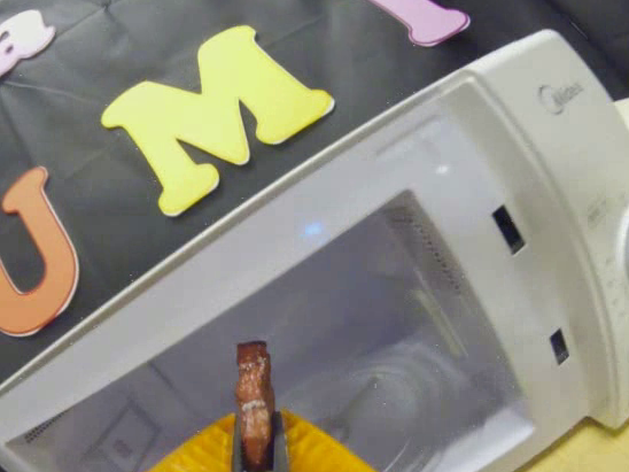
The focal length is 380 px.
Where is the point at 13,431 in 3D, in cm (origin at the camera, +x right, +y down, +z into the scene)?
(-15.9, 12.0, 12.1)

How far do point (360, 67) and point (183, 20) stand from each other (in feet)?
1.280

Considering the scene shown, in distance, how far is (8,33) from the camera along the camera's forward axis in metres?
0.560

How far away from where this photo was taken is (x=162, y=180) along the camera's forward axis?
0.565 meters

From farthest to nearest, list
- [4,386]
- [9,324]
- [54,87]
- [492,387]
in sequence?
[54,87]
[9,324]
[492,387]
[4,386]

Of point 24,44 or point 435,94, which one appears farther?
point 24,44

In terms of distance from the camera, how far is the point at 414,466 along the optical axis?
0.607 ft

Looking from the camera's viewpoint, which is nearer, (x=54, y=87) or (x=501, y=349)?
(x=501, y=349)

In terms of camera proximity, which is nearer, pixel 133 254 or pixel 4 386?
pixel 4 386

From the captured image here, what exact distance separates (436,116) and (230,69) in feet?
1.903

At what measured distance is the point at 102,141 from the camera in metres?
0.568

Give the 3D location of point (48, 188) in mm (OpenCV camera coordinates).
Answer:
(-472, -111, 534)

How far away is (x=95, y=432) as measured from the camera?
0.223m

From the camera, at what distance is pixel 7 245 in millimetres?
496

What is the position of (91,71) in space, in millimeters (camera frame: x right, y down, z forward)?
(-435, -407, 589)

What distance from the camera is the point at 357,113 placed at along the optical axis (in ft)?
1.959

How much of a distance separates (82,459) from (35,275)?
0.474m

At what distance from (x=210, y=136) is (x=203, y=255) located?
0.509 m

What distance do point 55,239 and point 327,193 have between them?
594mm

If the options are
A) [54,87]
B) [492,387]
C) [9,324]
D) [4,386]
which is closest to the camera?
[4,386]

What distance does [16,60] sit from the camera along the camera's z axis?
55.7 centimetres

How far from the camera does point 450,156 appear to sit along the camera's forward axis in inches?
5.51

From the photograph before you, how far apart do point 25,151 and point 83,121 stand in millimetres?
138
